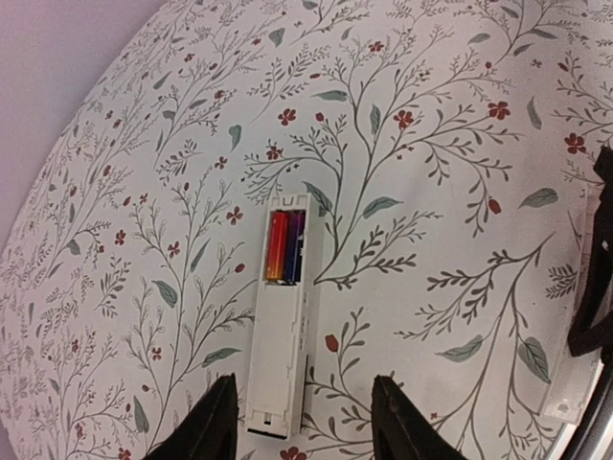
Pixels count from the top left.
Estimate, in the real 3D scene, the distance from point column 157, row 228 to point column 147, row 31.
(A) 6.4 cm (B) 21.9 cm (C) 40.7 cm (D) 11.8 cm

C

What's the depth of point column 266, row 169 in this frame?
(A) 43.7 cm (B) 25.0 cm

B

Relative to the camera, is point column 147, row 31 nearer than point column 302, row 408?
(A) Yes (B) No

B

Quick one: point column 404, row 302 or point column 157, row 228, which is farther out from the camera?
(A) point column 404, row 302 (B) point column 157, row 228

B

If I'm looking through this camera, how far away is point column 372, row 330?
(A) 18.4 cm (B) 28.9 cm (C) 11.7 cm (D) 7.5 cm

A

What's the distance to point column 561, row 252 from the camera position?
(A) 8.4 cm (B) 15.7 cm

B

